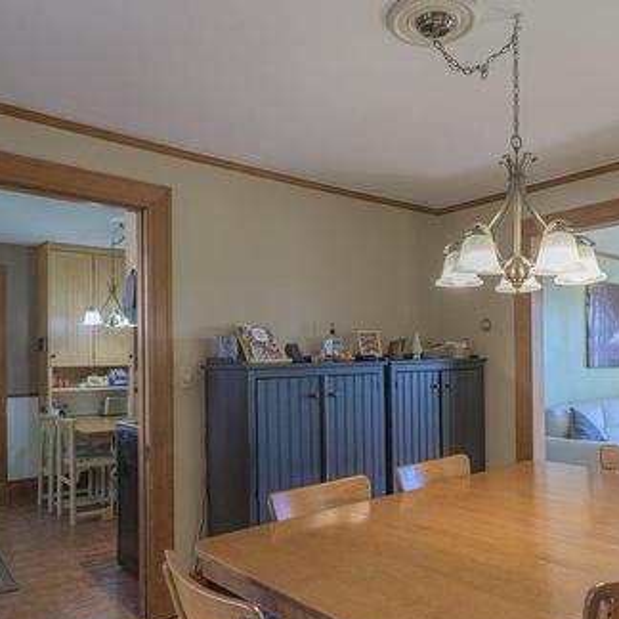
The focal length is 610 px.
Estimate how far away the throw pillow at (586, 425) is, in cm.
516.8
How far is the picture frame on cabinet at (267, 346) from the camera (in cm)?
329.3
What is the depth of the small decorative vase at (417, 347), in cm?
383.3
